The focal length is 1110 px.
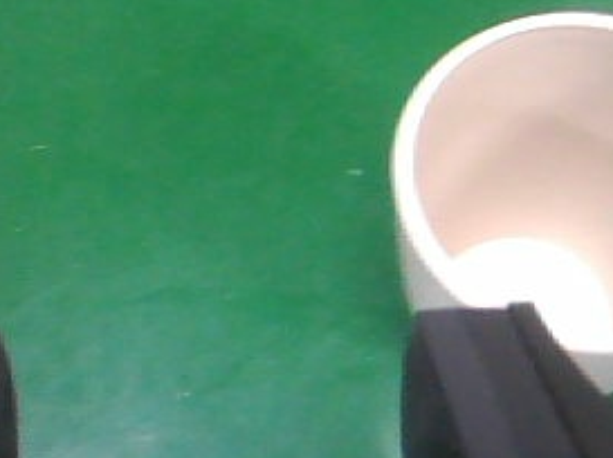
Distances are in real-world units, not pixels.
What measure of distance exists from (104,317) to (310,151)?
85 millimetres

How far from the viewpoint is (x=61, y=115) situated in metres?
0.37

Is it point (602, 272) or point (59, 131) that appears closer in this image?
point (602, 272)

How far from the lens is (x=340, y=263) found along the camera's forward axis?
348 millimetres

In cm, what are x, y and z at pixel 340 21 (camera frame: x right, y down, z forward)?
(1.2, -7.2, 38.2)

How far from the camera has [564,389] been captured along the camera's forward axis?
3.91 inches

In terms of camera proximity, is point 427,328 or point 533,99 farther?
point 533,99

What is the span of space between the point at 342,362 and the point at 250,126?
3.30 inches

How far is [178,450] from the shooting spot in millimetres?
328

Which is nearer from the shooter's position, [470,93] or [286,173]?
[470,93]

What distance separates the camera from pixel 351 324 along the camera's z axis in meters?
0.34

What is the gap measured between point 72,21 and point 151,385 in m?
0.14

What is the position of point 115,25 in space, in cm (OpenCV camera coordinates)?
(-6.7, -7.1, 38.4)

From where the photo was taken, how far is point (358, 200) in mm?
355

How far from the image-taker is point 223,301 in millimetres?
344

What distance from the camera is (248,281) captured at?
34.7 centimetres

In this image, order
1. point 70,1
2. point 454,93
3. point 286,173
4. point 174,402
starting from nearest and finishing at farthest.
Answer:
point 454,93
point 174,402
point 286,173
point 70,1

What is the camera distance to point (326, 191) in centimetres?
35.7

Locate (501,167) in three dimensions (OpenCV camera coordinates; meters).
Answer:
(0.053, -0.017, 0.311)

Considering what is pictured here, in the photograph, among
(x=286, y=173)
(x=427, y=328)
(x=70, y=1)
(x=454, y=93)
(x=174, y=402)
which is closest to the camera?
(x=427, y=328)

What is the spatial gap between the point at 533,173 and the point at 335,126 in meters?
0.07

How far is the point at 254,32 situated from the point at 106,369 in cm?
12.6
